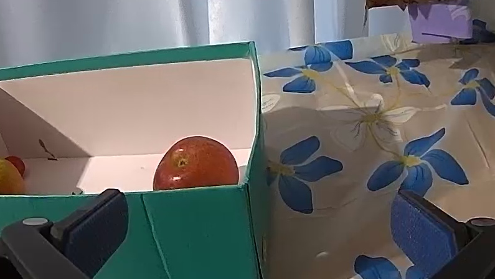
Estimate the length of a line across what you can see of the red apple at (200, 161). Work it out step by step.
True size ≈ 6.1 cm
Endpoints: (157, 165), (234, 158)
Apparent size = √((234 - 157)² + (165 - 158)²) = 77 px
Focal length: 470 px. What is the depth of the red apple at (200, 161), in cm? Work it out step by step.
Depth = focal length × true size / apparent size = 470 × 6.1 / 77 = 37.2 cm
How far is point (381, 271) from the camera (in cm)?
28.5
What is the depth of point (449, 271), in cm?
7.0
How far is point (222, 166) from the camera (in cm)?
34.5
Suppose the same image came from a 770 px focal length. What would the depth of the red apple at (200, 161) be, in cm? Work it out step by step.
Depth = focal length × true size / apparent size = 770 × 6.1 / 77 = 61.0 cm
